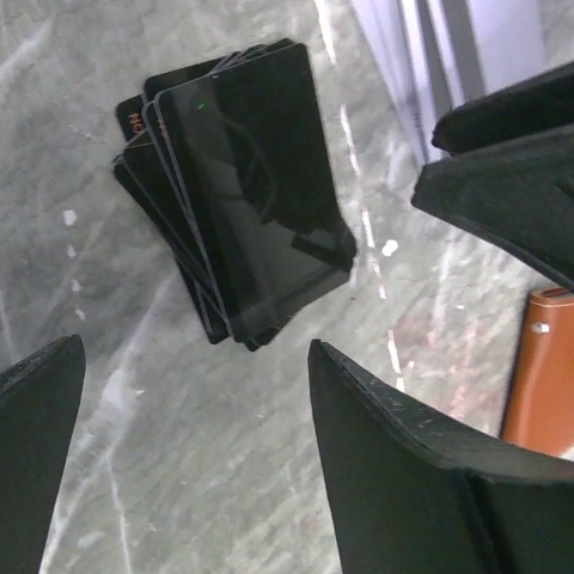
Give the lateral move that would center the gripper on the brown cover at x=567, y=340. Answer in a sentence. For the fingers to line up with the brown cover at x=567, y=340, the hand should shift 19.1cm right.
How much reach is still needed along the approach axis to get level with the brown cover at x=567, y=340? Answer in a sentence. Along where the gripper points, the separation between its tips and the brown cover at x=567, y=340 is 7.1cm.
